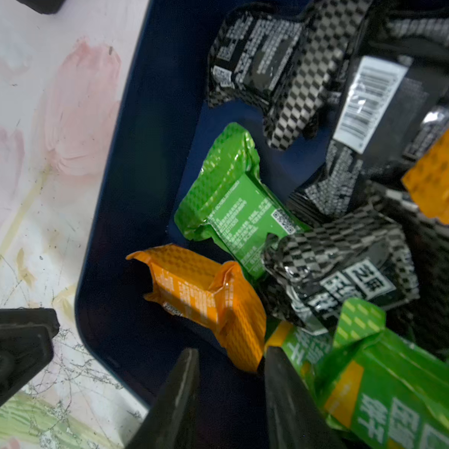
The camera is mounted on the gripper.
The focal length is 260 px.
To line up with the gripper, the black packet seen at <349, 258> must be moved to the left in this image.
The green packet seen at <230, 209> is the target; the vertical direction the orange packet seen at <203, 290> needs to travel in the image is up.
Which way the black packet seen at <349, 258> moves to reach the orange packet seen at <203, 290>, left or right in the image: left.
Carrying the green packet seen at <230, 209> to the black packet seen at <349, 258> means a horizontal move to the right in the frame.
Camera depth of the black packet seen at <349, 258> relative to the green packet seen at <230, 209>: closer.
